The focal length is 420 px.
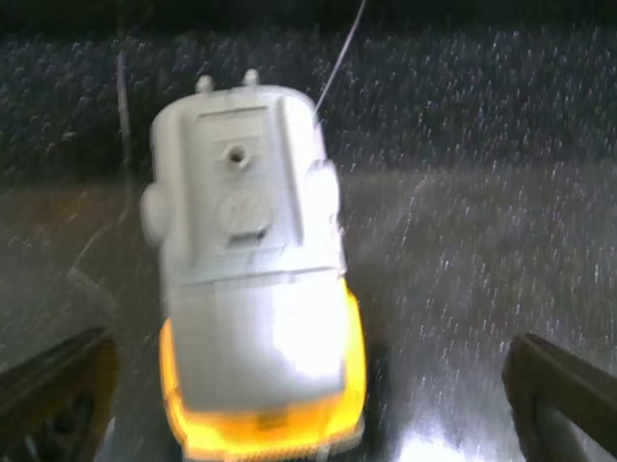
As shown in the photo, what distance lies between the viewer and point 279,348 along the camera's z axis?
0.091 meters

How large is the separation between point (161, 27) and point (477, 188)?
16.4 cm

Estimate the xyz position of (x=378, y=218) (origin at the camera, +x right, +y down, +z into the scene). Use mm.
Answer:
(29, -5, 175)

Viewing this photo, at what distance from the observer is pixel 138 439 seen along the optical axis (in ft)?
0.472

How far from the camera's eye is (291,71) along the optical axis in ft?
0.634

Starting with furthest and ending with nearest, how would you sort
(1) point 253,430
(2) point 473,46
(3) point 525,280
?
(2) point 473,46 → (3) point 525,280 → (1) point 253,430

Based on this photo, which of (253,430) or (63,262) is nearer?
(253,430)

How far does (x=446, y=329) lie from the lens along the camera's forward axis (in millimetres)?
165

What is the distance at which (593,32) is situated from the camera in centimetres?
21.4

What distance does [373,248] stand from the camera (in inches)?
6.76

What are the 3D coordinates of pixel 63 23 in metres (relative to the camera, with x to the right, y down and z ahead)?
(-0.116, -0.099, 0.191)

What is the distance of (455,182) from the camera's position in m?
0.183

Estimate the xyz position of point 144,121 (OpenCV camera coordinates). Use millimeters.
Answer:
(-72, -48, 180)

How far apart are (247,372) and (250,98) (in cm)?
6.5

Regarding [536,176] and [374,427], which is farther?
[536,176]

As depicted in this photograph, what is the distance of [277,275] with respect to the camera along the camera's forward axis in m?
0.094

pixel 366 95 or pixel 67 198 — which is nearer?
pixel 67 198

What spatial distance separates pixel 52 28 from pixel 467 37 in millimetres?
200

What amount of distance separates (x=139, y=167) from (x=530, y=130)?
175mm

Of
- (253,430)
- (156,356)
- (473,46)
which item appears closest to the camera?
(253,430)

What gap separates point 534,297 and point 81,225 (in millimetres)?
185

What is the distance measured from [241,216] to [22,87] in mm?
154

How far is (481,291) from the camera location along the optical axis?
0.170 metres
